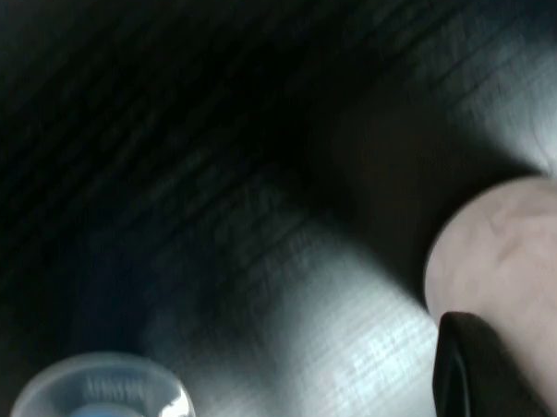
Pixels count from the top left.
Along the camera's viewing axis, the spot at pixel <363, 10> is fifteen centimetres out.
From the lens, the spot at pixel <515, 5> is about sixteen centimetres away.
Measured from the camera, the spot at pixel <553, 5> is sixteen centimetres away.
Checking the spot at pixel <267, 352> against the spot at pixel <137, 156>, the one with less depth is the spot at pixel <137, 156>.
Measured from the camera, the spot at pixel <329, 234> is seventeen centimetres away.
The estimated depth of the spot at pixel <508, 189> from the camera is sixteen centimetres.
